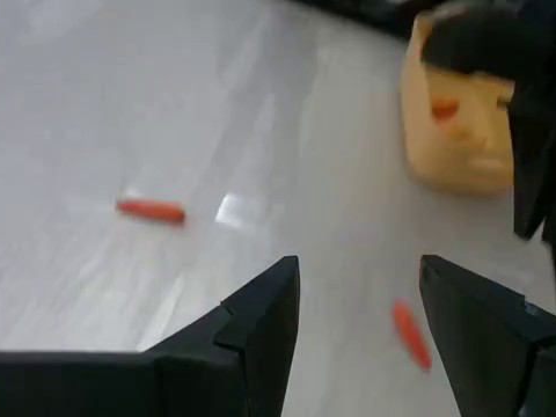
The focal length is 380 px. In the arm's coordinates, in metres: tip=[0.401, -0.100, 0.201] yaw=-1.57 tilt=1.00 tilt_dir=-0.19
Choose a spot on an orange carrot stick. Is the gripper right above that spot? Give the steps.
Orange carrot stick: at (150, 209)
Going straight down, the gripper lands at: (257, 394)
Gap right in the picture ~ -0.104 m
Gap up in the picture ~ 0.133 m
Picture right, in the arm's axes = (cos(yaw), sin(yaw)) = (cos(-1.57), sin(-1.57)) = (0.001, -1.000)
Picture up, in the arm's axes = (-sin(yaw), cos(yaw)) = (1.000, 0.001)
Move = gap right * picture right + gap up * picture up = -0.104 * (0.001, -1.000) + 0.133 * (1.000, 0.001) = (0.133, 0.104) m
Goal = tip + move = (0.401, -0.100) + (0.133, 0.104) = (0.534, 0.004) m
Distance to move = sqrt(0.133**2 + 0.104**2) = 0.169 m
Lined up (within 0.02 m)? 0.169 >= 0.02, so no
